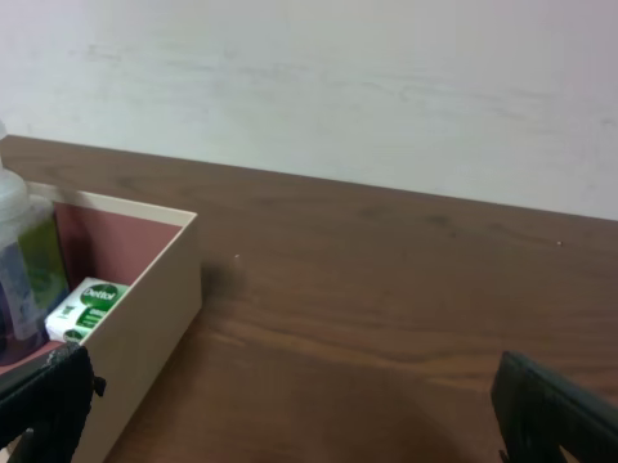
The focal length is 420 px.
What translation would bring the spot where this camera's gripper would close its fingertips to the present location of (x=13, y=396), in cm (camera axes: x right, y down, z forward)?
(-4.7, -0.5, -2.4)

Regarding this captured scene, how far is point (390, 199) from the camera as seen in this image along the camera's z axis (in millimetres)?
583

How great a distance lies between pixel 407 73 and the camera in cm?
53.7

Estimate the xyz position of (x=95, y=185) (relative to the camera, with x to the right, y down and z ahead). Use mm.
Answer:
(-281, -60, 535)

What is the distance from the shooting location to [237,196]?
54.9cm

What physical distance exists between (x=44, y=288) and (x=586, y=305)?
48.0 centimetres

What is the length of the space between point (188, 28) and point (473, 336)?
50.3 centimetres

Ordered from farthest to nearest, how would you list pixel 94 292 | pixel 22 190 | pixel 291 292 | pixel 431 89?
pixel 431 89, pixel 291 292, pixel 94 292, pixel 22 190

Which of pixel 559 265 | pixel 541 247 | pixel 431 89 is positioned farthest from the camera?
pixel 431 89

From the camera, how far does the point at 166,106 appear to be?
0.604m

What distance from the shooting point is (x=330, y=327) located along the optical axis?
35.5cm

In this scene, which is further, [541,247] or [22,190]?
[541,247]

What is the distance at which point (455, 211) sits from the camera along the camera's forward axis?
1.884 ft

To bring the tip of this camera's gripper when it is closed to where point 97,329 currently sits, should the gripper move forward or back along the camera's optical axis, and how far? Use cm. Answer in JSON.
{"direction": "forward", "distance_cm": 11.2}

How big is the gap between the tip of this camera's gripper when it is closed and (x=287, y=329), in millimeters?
256

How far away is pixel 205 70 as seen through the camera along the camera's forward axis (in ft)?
1.868

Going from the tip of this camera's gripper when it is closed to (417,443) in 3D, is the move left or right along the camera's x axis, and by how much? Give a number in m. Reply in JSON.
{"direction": "right", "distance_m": 0.075}

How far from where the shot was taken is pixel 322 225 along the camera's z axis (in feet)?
1.653

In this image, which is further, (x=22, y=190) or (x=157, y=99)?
(x=157, y=99)

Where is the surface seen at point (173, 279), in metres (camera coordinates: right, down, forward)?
(-0.095, 0.034, 0.288)

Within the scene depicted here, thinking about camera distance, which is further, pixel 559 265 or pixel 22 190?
pixel 559 265

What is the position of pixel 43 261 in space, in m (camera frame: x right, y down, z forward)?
(-0.189, 0.021, 0.285)

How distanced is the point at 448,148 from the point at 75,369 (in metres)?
0.562

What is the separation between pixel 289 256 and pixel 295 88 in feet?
0.831

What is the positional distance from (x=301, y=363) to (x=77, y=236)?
21.6cm

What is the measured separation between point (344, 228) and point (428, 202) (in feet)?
0.510

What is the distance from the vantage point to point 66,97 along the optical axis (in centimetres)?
61.9
